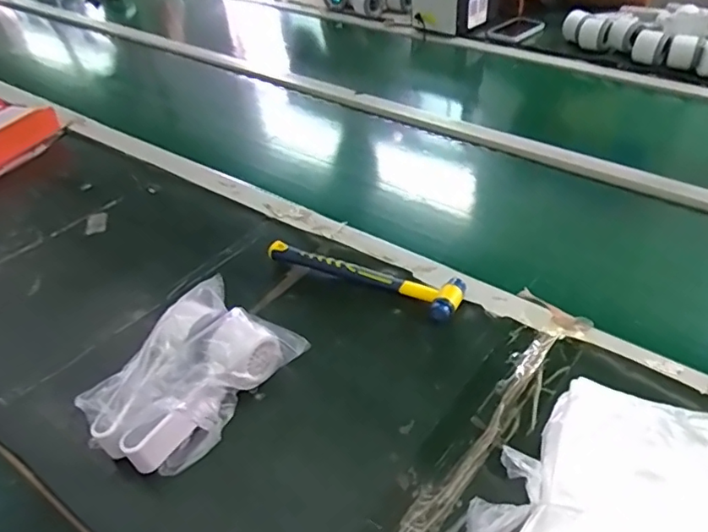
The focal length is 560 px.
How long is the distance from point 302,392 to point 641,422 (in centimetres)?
31.5

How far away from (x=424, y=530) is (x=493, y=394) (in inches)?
5.97

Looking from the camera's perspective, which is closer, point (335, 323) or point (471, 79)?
point (335, 323)

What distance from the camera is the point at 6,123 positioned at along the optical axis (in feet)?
3.188

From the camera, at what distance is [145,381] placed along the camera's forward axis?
20.22 inches

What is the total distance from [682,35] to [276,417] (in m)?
1.013

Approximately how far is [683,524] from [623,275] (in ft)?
1.230

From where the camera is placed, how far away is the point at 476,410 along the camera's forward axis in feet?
1.678

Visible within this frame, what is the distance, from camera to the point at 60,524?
1.306m

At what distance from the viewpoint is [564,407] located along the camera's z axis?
1.418 feet

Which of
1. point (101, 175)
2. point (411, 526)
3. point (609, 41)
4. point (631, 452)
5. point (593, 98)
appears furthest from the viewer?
point (593, 98)

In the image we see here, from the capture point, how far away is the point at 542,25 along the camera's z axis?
4.212 ft

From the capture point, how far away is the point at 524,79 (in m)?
1.579

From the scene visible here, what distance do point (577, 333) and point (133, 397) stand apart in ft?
1.422

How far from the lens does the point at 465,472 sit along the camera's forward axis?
0.458 m

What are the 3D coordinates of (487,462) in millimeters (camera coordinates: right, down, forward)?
(116, 169, 457)

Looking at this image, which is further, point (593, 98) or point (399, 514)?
point (593, 98)

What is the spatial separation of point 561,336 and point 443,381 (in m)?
0.135

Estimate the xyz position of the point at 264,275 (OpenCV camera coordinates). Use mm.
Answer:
(-106, 15, 695)

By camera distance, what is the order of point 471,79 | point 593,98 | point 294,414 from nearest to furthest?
point 294,414 → point 471,79 → point 593,98

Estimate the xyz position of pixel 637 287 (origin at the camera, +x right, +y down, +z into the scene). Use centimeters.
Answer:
(34.8, 2.8, 65.5)

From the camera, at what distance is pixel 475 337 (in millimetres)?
581

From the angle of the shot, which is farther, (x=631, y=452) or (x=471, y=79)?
(x=471, y=79)
